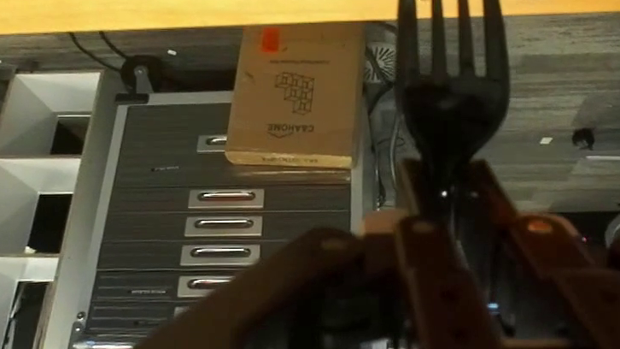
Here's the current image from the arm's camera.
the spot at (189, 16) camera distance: 50.0 centimetres
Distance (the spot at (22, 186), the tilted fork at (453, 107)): 225.3 centimetres
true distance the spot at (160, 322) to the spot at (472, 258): 153.8 centimetres
